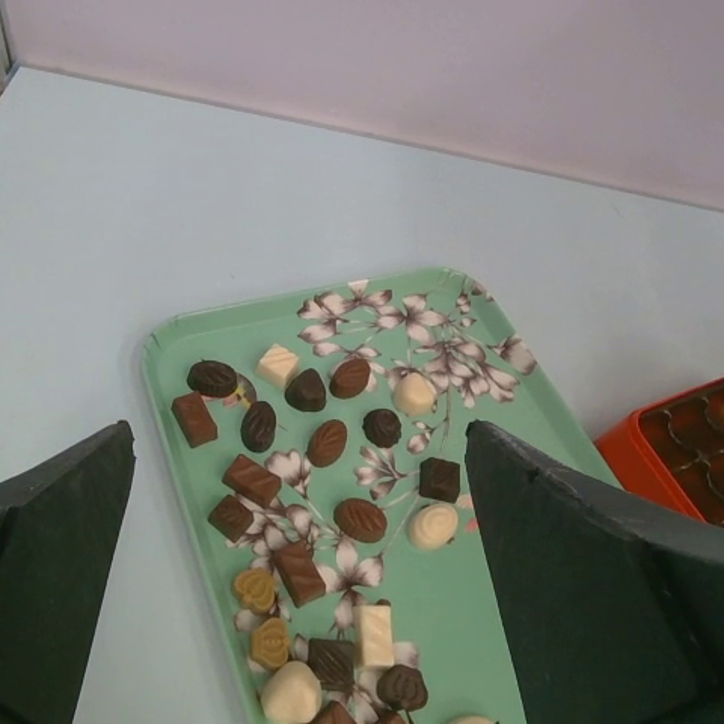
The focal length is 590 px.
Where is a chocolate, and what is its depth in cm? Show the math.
Position in the image: (297, 572)
Endpoints: (286, 546), (312, 599)
Apparent span = √((312 - 286)² + (599 - 546)²) = 59 px
Actual span ≈ 3.5 cm
Distance from the camera = focal length × actual span / apparent span = 590 × 3.5 / 59 = 35.0 cm
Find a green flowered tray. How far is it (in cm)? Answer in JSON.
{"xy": [432, 323], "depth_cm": 50.9}
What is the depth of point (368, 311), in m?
0.50
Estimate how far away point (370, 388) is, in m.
0.46
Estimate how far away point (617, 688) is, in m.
0.08
